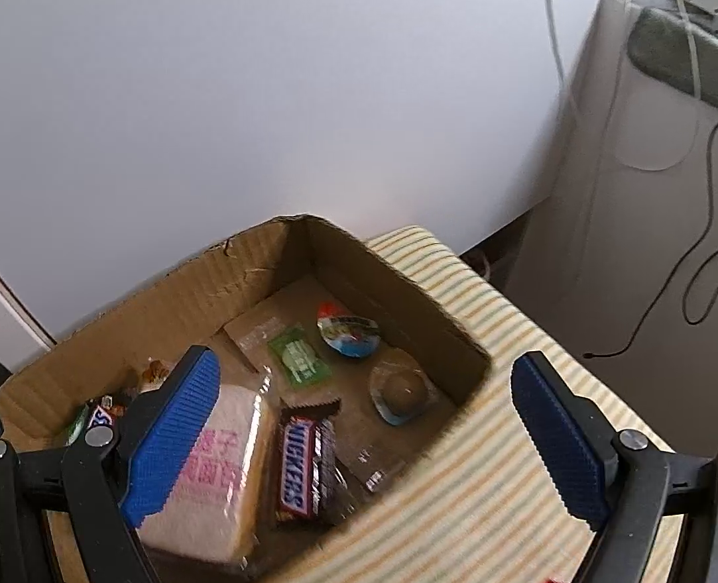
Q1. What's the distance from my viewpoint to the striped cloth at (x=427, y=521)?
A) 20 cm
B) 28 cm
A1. A)

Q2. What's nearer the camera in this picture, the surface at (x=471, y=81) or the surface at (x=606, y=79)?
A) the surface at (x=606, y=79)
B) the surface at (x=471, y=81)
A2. B)

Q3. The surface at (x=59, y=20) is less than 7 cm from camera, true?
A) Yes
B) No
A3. B)

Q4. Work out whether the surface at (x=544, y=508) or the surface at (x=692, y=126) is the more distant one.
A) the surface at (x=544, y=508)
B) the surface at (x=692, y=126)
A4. B)

